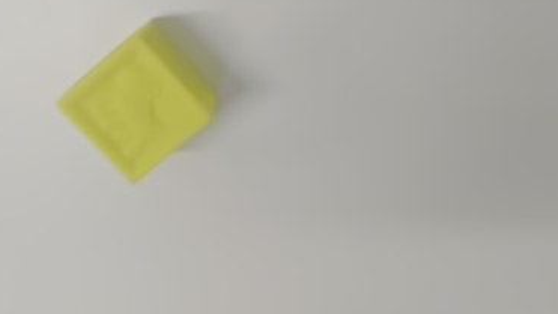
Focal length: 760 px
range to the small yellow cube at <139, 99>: 37 cm
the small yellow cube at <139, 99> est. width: 6 cm
